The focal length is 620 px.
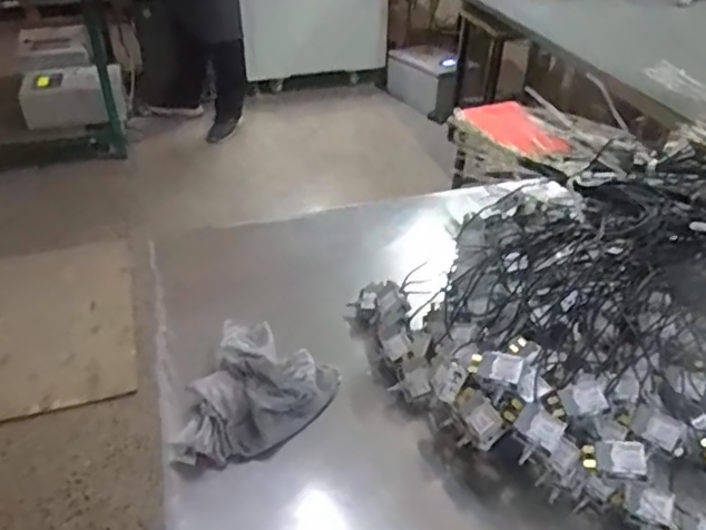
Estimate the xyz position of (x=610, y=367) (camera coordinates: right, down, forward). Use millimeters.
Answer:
(297, 119, 718)

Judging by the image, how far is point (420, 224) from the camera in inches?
41.14

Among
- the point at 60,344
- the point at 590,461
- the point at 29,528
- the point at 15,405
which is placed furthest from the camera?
the point at 60,344

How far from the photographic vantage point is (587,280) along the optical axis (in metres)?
0.829

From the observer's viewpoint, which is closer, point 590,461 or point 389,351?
point 590,461

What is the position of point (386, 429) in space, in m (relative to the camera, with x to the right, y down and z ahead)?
(0.040, 0.194, 0.735)

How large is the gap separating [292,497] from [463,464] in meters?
0.200

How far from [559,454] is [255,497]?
308mm

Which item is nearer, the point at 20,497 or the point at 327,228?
the point at 327,228

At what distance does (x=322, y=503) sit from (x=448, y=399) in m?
0.166

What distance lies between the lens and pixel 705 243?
0.794 metres

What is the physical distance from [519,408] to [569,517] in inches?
5.68

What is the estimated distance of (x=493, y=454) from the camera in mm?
699

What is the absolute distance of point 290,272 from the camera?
109.9cm

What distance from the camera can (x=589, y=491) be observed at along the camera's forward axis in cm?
62.5

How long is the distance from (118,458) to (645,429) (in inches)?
50.35

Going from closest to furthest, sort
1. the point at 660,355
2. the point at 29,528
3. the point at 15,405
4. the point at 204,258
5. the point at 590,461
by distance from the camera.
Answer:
1. the point at 590,461
2. the point at 660,355
3. the point at 204,258
4. the point at 29,528
5. the point at 15,405

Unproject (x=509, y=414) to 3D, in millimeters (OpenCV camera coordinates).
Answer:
(155, 148, 617)

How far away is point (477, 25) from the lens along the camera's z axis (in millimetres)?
2672

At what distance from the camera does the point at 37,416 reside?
1.604 m

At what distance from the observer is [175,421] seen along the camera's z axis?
2.394 ft

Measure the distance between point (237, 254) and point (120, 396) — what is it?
0.827m

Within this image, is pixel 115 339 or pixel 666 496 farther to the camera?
pixel 115 339
